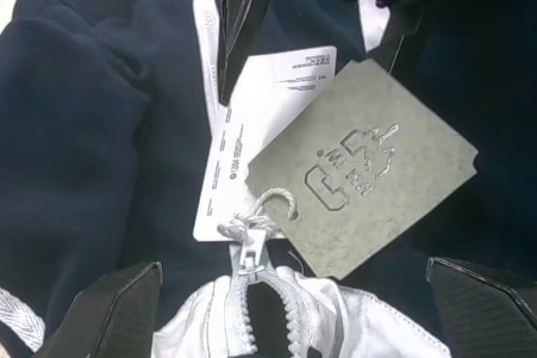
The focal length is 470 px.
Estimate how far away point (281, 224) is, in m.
0.18
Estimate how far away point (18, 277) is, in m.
0.18
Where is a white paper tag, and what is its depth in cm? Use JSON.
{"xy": [279, 85], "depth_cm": 22.4}
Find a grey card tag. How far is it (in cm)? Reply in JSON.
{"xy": [368, 160], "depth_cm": 18.0}
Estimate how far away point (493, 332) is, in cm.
7.8
